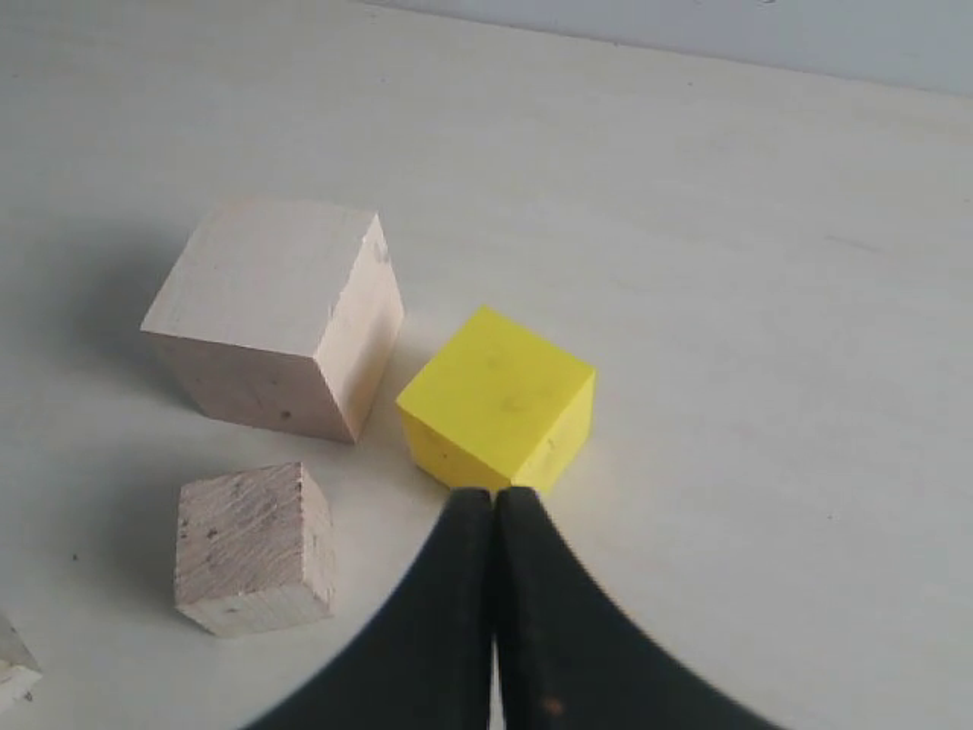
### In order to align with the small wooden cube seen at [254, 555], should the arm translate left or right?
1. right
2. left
2. left

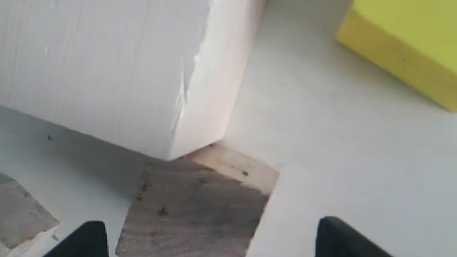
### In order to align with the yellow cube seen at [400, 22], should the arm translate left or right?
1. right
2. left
1. right

